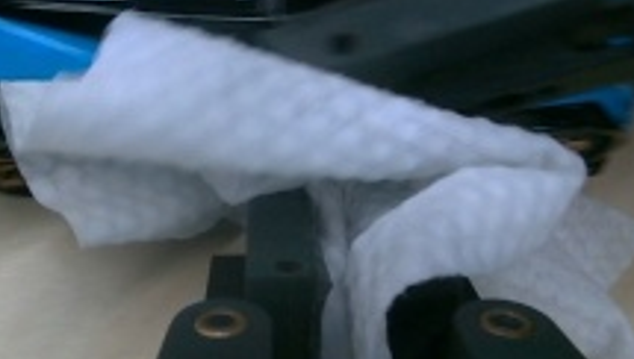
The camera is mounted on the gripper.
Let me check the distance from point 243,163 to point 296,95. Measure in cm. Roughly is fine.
1 cm
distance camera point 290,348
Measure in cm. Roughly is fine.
7 cm
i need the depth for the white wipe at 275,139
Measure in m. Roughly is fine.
0.07 m
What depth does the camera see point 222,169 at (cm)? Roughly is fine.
7 cm
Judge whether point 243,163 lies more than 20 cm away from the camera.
No
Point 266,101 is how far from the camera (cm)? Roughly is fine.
7 cm
